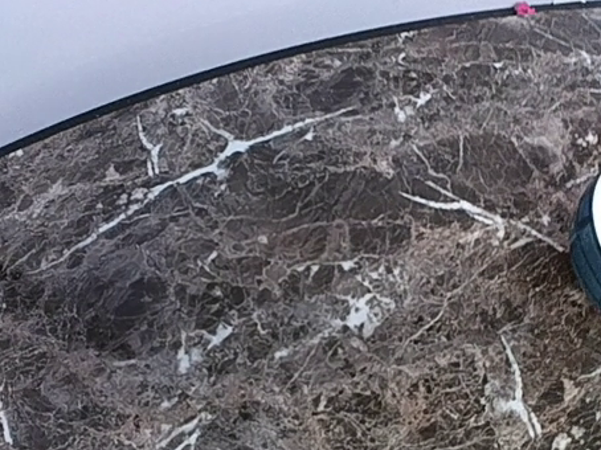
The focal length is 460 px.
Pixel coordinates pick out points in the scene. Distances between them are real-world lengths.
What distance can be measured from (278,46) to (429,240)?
0.24 m

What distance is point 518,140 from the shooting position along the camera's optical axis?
345 mm

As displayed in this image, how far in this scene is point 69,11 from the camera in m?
0.31

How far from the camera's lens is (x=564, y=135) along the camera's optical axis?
0.35 m

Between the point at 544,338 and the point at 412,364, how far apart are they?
0.312 feet

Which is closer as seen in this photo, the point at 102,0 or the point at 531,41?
the point at 102,0

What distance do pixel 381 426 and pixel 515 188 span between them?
202 millimetres

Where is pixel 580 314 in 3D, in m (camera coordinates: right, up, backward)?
(0.197, -0.060, -0.274)

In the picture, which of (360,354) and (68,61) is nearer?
(360,354)

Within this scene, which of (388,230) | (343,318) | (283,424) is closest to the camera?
(283,424)

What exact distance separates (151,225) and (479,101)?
29.1 cm

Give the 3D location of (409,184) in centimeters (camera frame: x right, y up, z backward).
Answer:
(8.1, 3.0, -32.9)

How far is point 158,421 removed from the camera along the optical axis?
0.26 meters

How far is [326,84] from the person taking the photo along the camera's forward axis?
1.248ft

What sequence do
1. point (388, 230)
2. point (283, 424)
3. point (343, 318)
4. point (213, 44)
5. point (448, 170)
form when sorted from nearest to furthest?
1. point (283, 424)
2. point (343, 318)
3. point (388, 230)
4. point (448, 170)
5. point (213, 44)

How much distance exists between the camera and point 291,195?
330mm

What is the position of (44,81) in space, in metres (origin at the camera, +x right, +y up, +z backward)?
(-0.233, 0.134, -0.357)

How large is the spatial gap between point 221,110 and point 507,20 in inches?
12.54

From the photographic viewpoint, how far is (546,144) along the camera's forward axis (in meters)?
0.34

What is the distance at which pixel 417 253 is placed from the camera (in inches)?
11.94

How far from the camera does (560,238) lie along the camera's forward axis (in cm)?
30.2

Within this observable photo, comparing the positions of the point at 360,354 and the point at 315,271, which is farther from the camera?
the point at 315,271

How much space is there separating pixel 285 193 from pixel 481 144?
16.3cm
